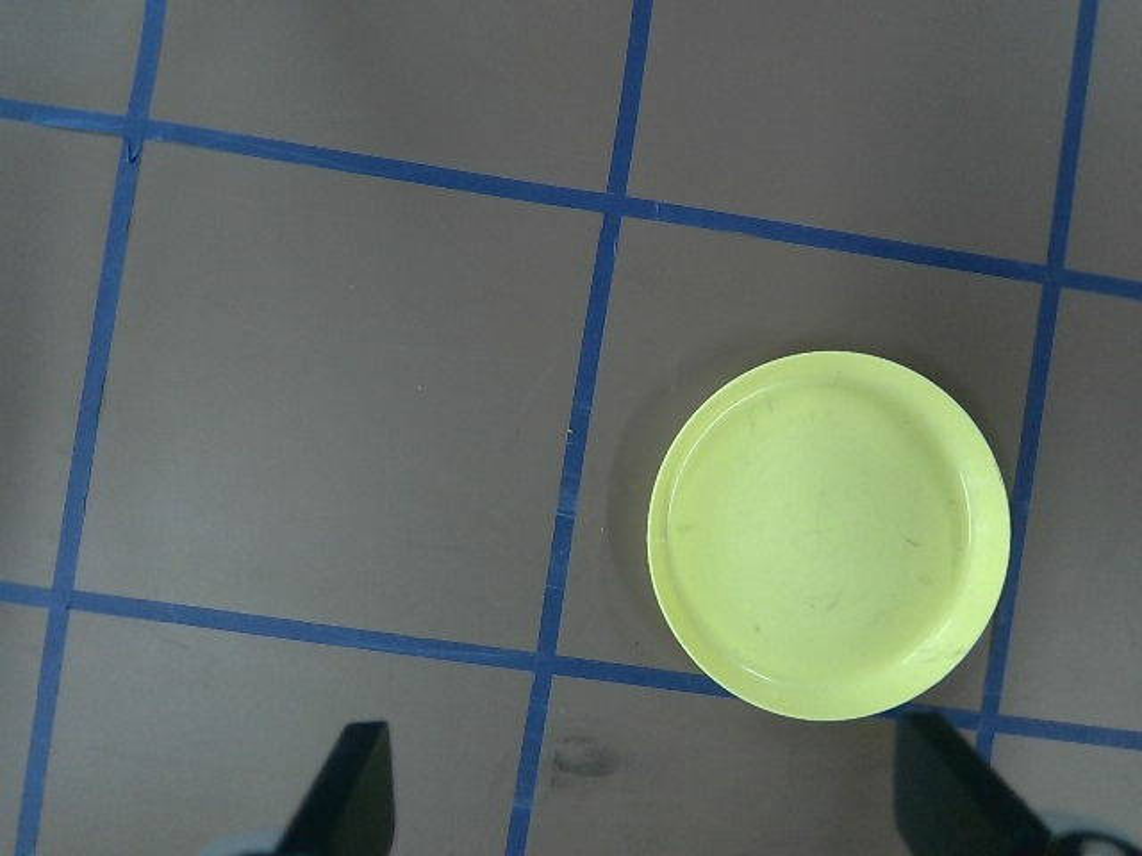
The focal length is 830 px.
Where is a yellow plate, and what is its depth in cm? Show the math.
Pixel: (830, 525)
Edges: (828, 352), (828, 719)
Size in the image = 719 − 352 = 367 px
True size ≈ 18.5 cm
Depth = focal length × true size ÷ size in the image = 830 × 18.5 ÷ 367 = 41.8 cm
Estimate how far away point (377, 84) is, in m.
0.413
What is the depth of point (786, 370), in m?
0.415
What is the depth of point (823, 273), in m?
0.426
